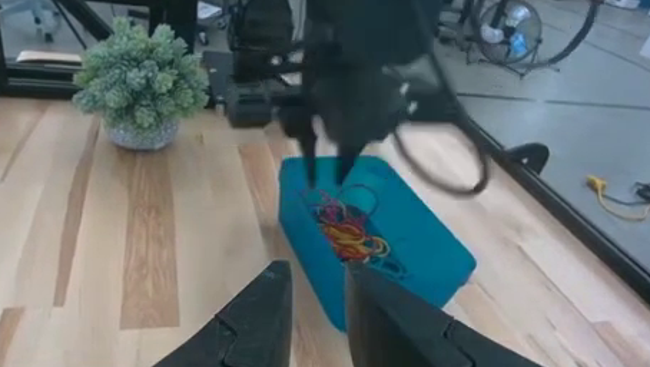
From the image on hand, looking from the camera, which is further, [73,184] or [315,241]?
[73,184]

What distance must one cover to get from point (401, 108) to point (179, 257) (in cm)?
23.9

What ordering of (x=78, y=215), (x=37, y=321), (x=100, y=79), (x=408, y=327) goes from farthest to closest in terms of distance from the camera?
(x=100, y=79) > (x=78, y=215) > (x=37, y=321) > (x=408, y=327)

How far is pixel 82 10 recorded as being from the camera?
1.835 ft

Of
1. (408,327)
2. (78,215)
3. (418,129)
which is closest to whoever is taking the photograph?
(408,327)

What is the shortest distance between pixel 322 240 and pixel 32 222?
275mm

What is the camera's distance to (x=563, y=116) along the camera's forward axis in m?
3.586

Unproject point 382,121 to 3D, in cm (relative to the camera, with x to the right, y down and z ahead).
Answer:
(4.1, -4.5, 34.5)

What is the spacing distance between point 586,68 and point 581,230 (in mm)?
4875

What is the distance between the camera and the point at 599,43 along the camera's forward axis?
5.203 metres

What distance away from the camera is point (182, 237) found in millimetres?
445

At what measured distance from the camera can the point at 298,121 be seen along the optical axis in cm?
38.8

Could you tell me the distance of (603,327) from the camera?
1.573ft

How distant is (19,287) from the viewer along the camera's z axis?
1.152 ft

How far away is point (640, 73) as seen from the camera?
195.07 inches

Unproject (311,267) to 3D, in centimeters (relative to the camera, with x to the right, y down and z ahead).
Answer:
(-1.3, 7.7, 43.0)

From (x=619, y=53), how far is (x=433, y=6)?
18.818 ft

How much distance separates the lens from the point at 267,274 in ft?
0.316

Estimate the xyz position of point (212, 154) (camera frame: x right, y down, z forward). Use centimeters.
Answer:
(-14.4, -3.7, 58.6)

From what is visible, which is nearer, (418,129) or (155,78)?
(155,78)

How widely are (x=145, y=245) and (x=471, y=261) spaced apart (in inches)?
11.63

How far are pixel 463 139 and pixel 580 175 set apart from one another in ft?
7.865

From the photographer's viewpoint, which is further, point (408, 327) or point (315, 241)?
point (315, 241)
